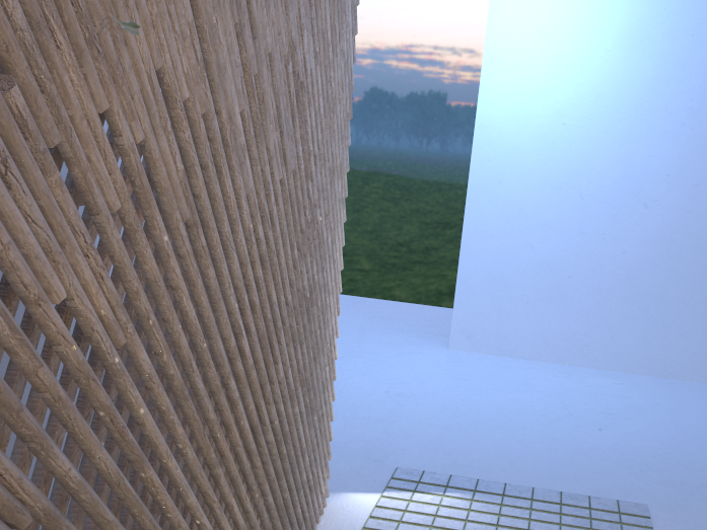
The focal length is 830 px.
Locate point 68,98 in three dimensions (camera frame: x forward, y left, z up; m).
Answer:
(1.31, 0.39, 0.21)

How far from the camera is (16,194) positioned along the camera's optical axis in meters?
1.16

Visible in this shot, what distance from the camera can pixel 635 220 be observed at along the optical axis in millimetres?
8326

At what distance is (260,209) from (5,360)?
1477 mm

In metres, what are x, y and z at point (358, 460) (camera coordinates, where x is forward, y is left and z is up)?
(5.27, -0.02, -1.21)

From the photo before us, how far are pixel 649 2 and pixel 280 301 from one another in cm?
638

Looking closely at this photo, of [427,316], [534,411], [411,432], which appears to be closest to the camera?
[411,432]

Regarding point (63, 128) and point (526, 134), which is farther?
point (526, 134)

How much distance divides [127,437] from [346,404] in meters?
5.07

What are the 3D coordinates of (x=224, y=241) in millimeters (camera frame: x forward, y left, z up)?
(2196, 313, 44)

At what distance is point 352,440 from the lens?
567 cm

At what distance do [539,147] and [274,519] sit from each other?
6151 millimetres

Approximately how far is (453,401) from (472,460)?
1429 mm

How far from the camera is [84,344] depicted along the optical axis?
4.89 ft

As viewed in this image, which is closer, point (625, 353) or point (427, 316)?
point (625, 353)

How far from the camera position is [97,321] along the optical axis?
4.55ft

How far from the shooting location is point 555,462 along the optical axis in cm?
552

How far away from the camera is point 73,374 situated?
1339 mm

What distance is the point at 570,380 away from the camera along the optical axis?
26.0 ft

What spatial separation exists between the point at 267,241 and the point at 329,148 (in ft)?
3.66

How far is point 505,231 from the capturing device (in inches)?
339

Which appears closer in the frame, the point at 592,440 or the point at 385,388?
the point at 592,440

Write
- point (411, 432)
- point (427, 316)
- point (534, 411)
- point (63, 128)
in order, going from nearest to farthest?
point (63, 128) → point (411, 432) → point (534, 411) → point (427, 316)
